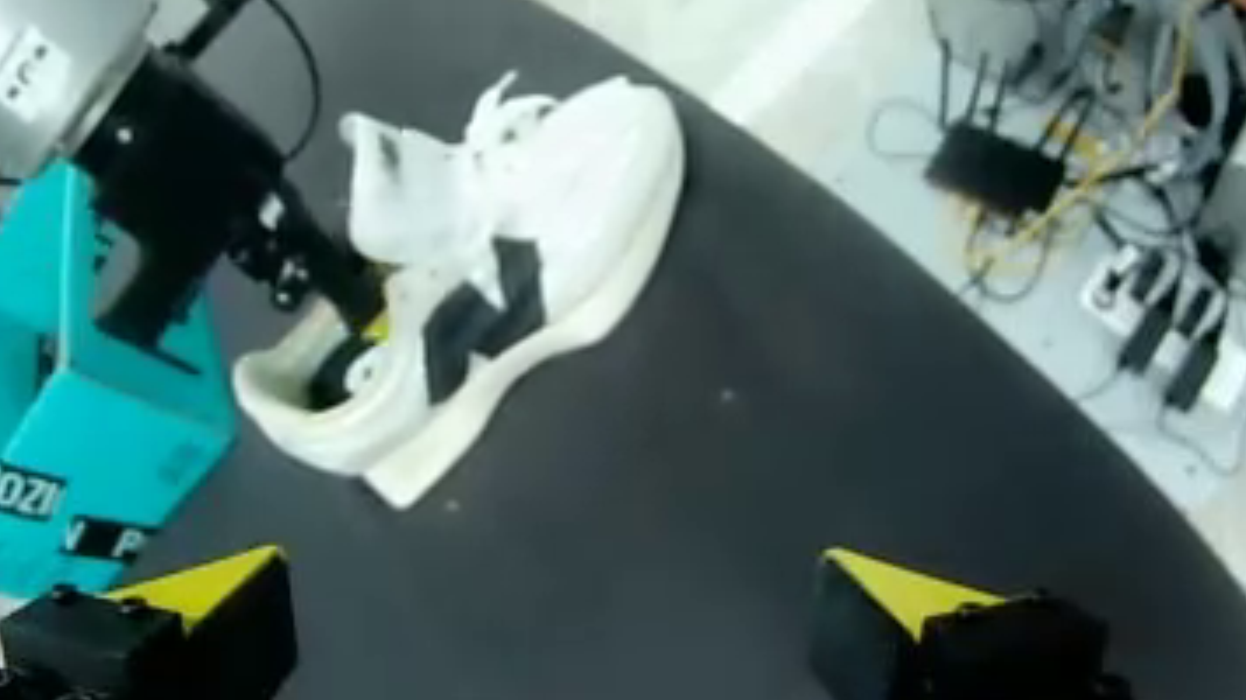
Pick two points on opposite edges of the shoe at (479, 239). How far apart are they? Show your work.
True size ≈ 23.7 cm
Endpoints: (371, 480), (542, 100)
Apparent size = sqrt((542 - 371)^2 + (480 - 100)^2) = 417 px
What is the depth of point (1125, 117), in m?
0.847
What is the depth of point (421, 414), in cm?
38.5
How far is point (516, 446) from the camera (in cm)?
40.2
